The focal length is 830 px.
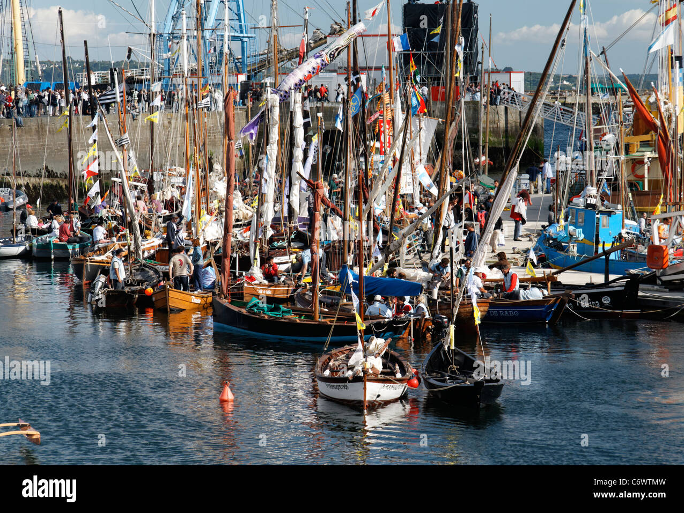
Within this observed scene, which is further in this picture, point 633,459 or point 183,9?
point 183,9

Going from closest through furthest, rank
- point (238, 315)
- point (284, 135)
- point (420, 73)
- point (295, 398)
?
1. point (295, 398)
2. point (238, 315)
3. point (284, 135)
4. point (420, 73)

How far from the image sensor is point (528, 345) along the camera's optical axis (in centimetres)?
2775

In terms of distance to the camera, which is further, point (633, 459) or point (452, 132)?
point (452, 132)

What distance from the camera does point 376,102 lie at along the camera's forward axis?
4350cm

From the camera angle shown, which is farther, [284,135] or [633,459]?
[284,135]

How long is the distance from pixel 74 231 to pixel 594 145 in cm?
3210

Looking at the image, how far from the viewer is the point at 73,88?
65861mm

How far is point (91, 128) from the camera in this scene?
60.4m

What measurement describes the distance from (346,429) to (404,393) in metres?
2.45

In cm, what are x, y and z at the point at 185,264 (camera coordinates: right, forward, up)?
(-614, 3242, -33)

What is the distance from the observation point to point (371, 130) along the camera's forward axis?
4378 centimetres

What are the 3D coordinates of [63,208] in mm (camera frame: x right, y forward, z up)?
(-20726, 61579, 3574)

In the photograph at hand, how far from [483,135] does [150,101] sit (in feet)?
92.9

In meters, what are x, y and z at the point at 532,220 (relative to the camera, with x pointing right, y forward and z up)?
(10.62, 45.94, 1.98)

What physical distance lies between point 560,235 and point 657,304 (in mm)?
6662

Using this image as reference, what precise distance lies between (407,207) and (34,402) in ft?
84.0

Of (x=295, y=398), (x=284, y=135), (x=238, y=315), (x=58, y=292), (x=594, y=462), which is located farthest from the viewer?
(x=284, y=135)

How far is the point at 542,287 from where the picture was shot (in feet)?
103

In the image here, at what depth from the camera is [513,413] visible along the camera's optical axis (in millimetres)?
20975

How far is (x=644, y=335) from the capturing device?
94.7ft

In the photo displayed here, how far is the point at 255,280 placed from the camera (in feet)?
105

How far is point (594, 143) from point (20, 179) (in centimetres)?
4070
